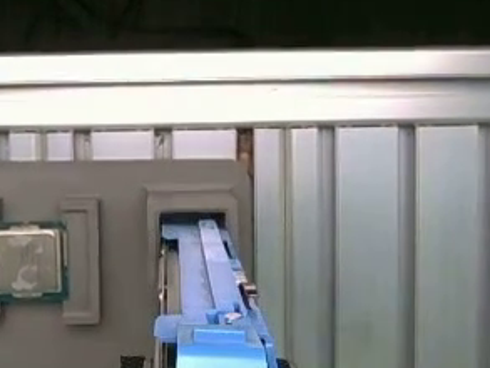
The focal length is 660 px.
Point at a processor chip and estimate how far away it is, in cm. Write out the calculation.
Pixel: (27, 256)
Opposite edges: (26, 225), (28, 300)
Size in the image = √((28 - 26)² + (300 - 225)²) = 75 px
True size ≈ 3.6 cm
Depth = focal length × true size / size in the image = 660 × 3.6 / 75 = 31.7 cm
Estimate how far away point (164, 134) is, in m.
0.33
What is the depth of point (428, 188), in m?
0.33
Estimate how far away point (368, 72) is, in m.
0.33
